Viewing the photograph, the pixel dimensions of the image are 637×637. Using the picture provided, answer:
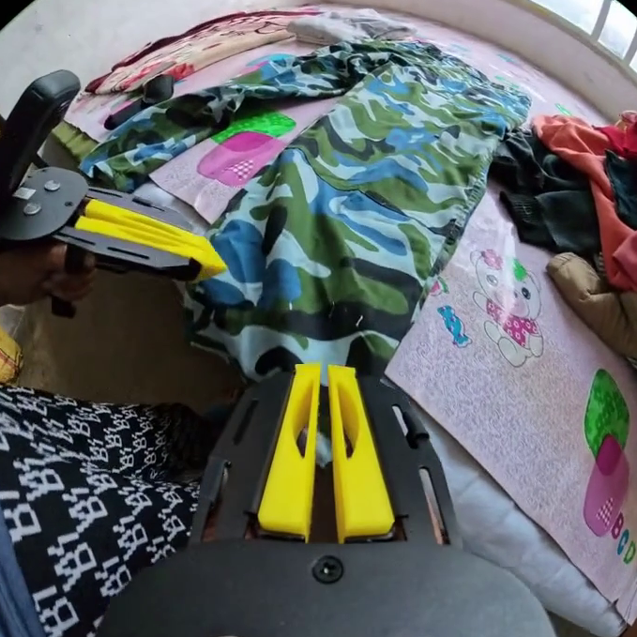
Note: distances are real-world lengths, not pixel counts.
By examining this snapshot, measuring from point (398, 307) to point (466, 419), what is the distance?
0.169m

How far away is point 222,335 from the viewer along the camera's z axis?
321mm

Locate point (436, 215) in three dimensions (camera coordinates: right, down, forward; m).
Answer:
(0.190, -0.175, 0.400)

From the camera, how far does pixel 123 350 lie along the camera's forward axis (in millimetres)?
1327

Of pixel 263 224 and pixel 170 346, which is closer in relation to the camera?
pixel 263 224

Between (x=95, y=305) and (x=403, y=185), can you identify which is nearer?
(x=403, y=185)

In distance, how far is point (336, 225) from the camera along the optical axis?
36.3 centimetres

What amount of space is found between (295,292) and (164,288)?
57.85 inches

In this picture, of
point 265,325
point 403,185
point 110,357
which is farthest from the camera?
point 110,357

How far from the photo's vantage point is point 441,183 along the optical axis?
0.424 metres

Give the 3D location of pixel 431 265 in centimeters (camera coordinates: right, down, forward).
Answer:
(15.3, -7.7, 34.6)

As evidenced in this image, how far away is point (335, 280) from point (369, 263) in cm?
5.0

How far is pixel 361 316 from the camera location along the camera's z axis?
0.964 ft

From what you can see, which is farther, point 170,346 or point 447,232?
point 170,346

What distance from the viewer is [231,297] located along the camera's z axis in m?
0.328

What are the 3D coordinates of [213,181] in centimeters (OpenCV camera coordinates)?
(-19.2, -26.0, 44.7)

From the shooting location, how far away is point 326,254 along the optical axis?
34.7 centimetres

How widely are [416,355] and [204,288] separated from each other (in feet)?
0.939

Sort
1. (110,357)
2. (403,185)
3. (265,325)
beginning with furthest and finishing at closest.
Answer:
(110,357), (403,185), (265,325)

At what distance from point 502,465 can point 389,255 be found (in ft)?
1.060

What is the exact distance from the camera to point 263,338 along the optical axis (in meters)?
0.300

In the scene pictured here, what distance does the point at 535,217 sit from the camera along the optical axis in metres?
0.406

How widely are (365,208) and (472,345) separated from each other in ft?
0.833
